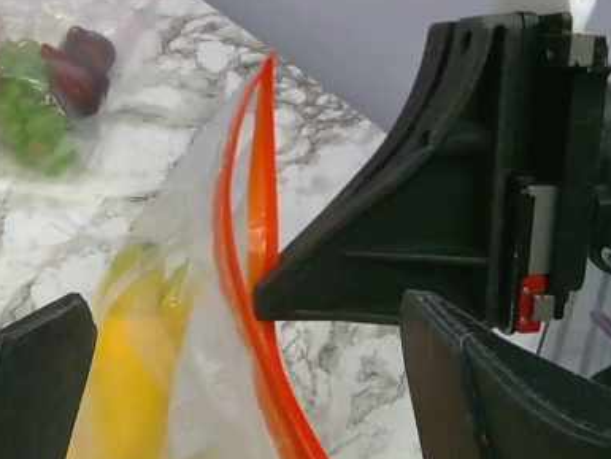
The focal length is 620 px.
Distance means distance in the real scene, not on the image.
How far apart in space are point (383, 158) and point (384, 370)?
31.6 cm

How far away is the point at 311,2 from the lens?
0.700m

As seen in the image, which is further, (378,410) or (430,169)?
(378,410)

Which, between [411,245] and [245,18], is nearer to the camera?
[411,245]

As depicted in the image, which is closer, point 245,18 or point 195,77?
point 195,77

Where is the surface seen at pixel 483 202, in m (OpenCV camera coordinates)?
(0.056, -0.009, 0.201)

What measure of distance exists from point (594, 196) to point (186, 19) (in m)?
0.584

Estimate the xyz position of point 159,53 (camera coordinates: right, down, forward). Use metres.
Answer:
(-0.150, -0.181, 0.631)

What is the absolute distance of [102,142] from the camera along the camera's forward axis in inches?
20.82

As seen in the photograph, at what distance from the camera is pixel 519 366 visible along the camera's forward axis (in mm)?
97

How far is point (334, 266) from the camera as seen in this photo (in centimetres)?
21.2

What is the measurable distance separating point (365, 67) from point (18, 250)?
0.436 metres

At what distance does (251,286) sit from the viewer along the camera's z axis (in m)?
0.220

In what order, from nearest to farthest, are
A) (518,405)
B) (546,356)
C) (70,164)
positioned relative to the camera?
1. (518,405)
2. (70,164)
3. (546,356)

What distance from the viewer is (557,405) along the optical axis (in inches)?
3.16

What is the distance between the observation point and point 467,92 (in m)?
0.192

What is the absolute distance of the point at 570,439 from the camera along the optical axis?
68 mm

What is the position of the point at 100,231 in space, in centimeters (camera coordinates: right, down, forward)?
(-15.8, 0.1, 47.3)

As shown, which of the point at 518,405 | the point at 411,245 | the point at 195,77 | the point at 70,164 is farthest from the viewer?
the point at 195,77

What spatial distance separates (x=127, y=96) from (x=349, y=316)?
430 millimetres

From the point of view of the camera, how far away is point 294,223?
56.0cm

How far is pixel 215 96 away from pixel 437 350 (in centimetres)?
54.0

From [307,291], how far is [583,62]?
110 mm
